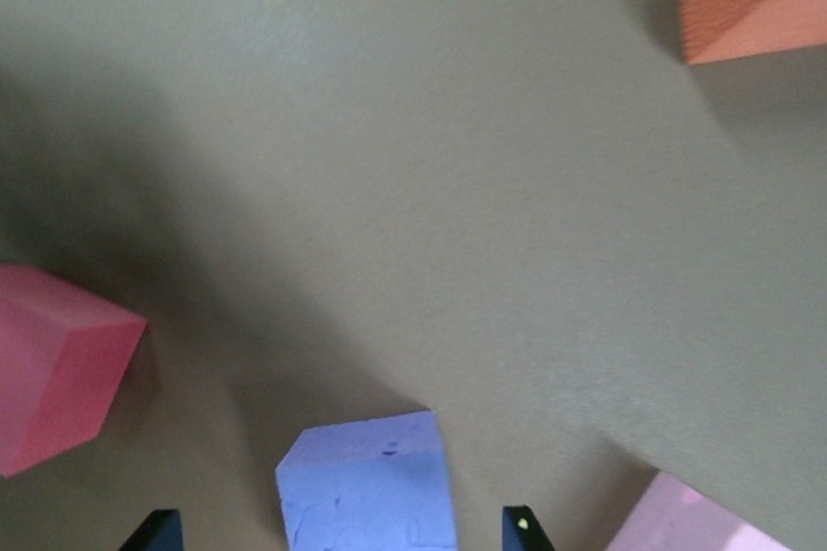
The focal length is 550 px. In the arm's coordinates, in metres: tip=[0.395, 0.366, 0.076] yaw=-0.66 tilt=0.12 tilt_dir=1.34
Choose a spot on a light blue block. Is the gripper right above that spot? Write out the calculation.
Light blue block: pixel (365, 492)
Spot straight below the gripper: (350, 494)
Offset right in the image ≈ 0.004 m
Offset up in the image ≈ 0.001 m
Image right, in the arm's axes = (cos(yaw), sin(yaw)) = (cos(-0.66), sin(-0.66)) = (0.790, -0.613)
Image up, in the arm's axes = (-sin(yaw), cos(yaw)) = (0.613, 0.790)
Move = offset right × image right + offset up × image up = 0.004 × (0.790, -0.613) + 0.001 × (0.613, 0.790) = (0.004, -0.002) m
Goal = tip + move = (0.395, 0.366) + (0.004, -0.002) = (0.399, 0.364) m
Distance to move = √(0.004² + (-0.002)²) = 0.004 m
Lined up (within 0.02 m)? 0.004 < 0.02, so yes
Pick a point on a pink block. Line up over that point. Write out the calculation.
Pink block: pixel (27, 351)
Spot straight below the gripper: (350, 494)
Offset right in the image ≈ -0.110 m
Offset up in the image ≈ 0.050 m
Image right, in the arm's axes = (cos(yaw), sin(yaw)) = (cos(-0.66), sin(-0.66)) = (0.790, -0.613)
Image up, in the arm's axes = (-sin(yaw), cos(yaw)) = (0.613, 0.790)
Move = offset right × image right + offset up × image up = -0.110 × (0.790, -0.613) + 0.050 × (0.613, 0.790) = (-0.056, 0.107) m
Goal = tip + move = (0.395, 0.366) + (-0.056, 0.107) = (0.339, 0.473) m
Distance to move = √((-0.056)² + 0.107²) = 0.121 m
Already lined up (within 0.02 m)? 0.121 ≥ 0.02, so no
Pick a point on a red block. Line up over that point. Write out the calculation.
Red block: pixel (734, 16)
Spot straight below the gripper: (350, 494)
Offset right in the image ≈ 0.145 m
Offset up in the image ≈ 0.171 m
Image right, in the arm's axes = (cos(yaw), sin(yaw)) = (cos(-0.66), sin(-0.66)) = (0.790, -0.613)
Image up, in the arm's axes = (-sin(yaw), cos(yaw)) = (0.613, 0.790)
Move = offset right × image right + offset up × image up = 0.145 × (0.790, -0.613) + 0.171 × (0.613, 0.790) = (0.219, 0.046) m
Goal = tip + move = (0.395, 0.366) + (0.219, 0.046) = (0.614, 0.412) m
Distance to move = √(0.219² + 0.046²) = 0.224 m
Already lined up (within 0.02 m)? 0.224 ≥ 0.02, so no
